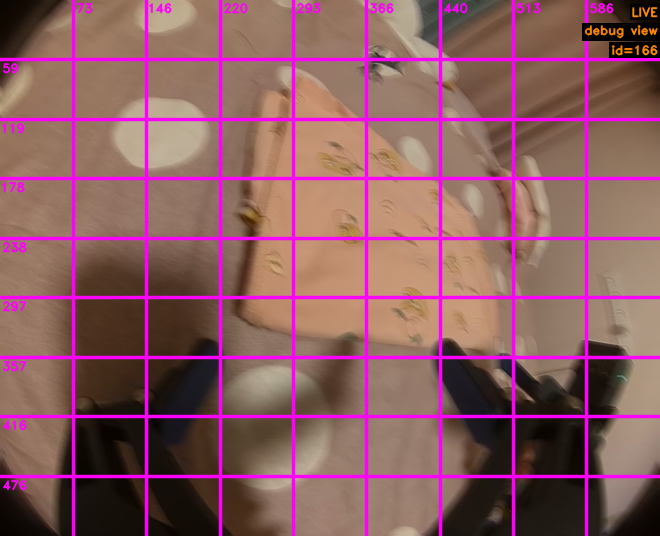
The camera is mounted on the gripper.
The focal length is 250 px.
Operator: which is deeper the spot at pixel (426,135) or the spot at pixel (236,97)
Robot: the spot at pixel (426,135)
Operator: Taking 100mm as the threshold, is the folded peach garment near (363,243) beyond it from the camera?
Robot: yep
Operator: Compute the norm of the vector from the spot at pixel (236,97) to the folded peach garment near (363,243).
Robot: 163mm
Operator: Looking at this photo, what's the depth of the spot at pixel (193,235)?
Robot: 115mm
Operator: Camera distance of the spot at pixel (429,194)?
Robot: 305mm
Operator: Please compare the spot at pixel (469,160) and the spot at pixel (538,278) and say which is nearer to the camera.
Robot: the spot at pixel (469,160)
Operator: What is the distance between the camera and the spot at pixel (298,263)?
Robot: 142mm
